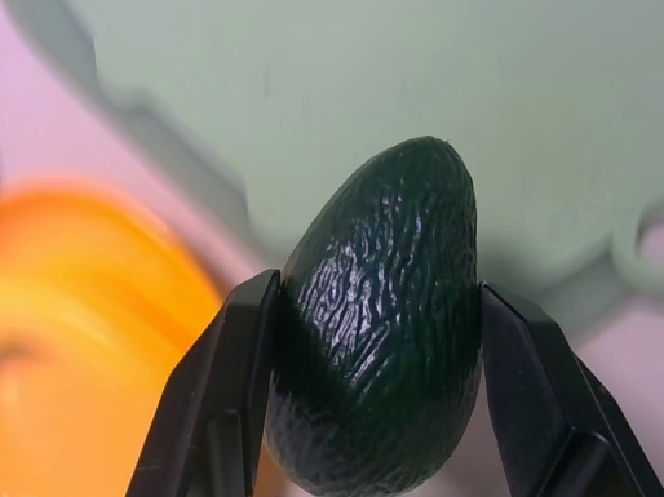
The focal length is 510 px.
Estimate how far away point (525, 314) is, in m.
0.110
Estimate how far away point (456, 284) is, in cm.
11.2
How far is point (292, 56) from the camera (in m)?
0.206
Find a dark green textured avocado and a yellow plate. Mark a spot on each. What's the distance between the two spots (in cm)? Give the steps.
Dark green textured avocado: pixel (373, 390), depth ≈ 10.5 cm
Yellow plate: pixel (66, 304), depth ≈ 24.3 cm
Offset in the image plane ≈ 13.6 cm
Depth offset = 24.3 − 10.5 = 13.8 cm
Total distance = √(offset in the image plane² + depth offset²) = √(13.6² + 13.8²) = 19.4 cm
